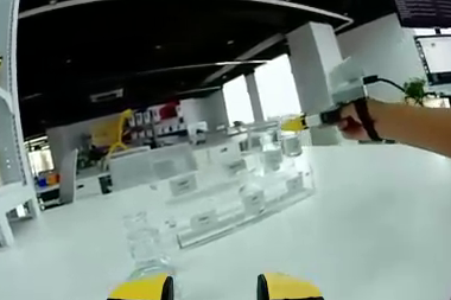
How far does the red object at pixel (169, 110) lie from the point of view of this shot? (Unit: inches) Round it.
The distance from the camera to the red object at pixel (169, 110) is 213 inches.
